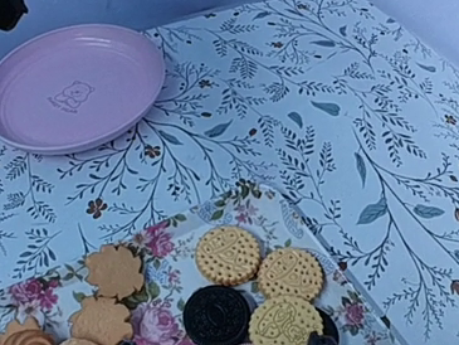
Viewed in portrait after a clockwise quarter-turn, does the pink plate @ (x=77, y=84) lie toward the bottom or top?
top
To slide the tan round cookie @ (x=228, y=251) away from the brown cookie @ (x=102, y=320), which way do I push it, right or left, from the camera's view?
right
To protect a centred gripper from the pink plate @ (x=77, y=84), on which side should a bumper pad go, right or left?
left
